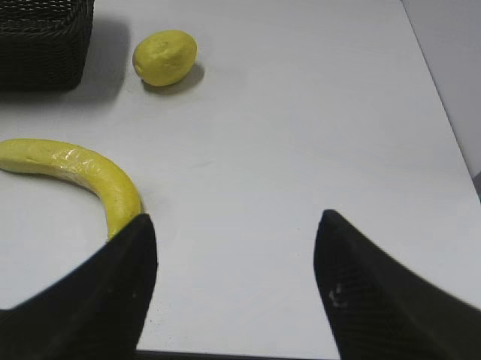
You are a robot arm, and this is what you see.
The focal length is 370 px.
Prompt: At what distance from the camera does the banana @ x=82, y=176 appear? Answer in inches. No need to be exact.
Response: 15 inches.

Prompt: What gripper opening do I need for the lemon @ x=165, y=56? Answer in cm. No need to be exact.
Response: 9 centimeters.

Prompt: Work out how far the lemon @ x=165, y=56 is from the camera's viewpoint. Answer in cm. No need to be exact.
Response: 47 centimeters.

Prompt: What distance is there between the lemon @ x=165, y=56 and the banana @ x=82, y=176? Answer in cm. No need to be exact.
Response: 19 centimeters.

